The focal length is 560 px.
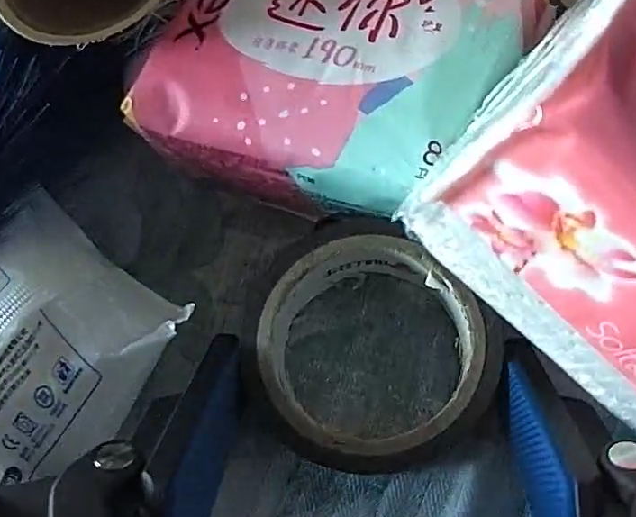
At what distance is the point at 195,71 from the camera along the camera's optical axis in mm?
113

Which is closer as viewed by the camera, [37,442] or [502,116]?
[502,116]

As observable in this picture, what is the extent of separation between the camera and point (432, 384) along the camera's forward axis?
0.123m

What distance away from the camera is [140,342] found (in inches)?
4.66

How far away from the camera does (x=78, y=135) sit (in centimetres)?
14.5

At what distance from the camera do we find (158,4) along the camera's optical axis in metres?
0.119

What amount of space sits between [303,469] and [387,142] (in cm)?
7.4

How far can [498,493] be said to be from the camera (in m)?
0.111

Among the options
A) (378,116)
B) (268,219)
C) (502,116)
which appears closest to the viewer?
(502,116)

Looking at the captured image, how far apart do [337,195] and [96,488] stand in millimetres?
73

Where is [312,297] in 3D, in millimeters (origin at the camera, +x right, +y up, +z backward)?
(-1, -9, -128)

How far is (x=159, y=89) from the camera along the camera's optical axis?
115 millimetres

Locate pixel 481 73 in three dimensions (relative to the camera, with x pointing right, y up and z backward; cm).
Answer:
(3.2, 3.6, -10.1)

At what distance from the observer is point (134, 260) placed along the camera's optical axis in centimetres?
14.4

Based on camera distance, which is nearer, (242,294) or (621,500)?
(621,500)

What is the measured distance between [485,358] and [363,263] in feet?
0.115

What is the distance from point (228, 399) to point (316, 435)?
19 mm

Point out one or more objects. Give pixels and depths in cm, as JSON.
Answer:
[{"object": "black tape roll", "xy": [377, 363], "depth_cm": 12.6}]
